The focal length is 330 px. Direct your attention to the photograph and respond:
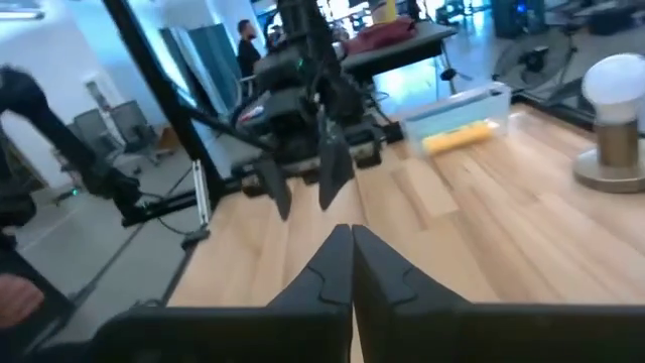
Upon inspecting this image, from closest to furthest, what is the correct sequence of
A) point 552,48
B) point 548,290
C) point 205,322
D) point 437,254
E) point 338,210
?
1. point 205,322
2. point 548,290
3. point 437,254
4. point 338,210
5. point 552,48

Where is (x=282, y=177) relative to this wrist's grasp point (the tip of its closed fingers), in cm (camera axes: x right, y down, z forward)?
(-5.6, -2.4, 28.7)

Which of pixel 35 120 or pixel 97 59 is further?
pixel 97 59

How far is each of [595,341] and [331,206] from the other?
0.562 metres

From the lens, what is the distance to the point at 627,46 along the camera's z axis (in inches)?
109.30

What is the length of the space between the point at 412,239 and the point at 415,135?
25.4cm

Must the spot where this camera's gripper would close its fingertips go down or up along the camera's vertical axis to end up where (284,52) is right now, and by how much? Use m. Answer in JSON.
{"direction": "up", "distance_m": 0.183}

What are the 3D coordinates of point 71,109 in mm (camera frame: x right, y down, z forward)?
(-3080, -908, 4008)

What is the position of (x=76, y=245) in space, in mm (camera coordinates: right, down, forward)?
(-2327, 598, 3091)

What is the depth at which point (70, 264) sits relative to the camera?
2.750m

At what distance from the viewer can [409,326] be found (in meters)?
0.055

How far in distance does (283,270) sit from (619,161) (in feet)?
1.521

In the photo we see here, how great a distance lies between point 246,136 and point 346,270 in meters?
0.714

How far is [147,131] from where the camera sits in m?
4.529

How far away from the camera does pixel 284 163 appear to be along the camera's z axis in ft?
1.329

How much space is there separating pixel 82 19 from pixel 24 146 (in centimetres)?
172.1

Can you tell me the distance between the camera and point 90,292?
7.380 feet

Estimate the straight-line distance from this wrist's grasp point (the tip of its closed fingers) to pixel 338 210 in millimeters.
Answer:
471

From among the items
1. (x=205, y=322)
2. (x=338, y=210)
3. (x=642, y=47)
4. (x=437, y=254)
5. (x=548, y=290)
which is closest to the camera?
(x=205, y=322)

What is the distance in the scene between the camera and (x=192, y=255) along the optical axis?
61.3cm

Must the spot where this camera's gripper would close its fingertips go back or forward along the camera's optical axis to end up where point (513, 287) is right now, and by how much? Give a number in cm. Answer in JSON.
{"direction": "forward", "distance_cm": 22.8}

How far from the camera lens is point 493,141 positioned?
1.977ft

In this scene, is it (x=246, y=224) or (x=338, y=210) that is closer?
(x=338, y=210)

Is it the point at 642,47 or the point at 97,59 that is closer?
the point at 642,47

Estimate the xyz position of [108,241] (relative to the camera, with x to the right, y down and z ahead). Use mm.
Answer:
(-1912, 530, 2932)

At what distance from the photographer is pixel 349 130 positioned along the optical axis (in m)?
0.390

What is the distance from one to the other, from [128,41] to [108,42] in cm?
455.2
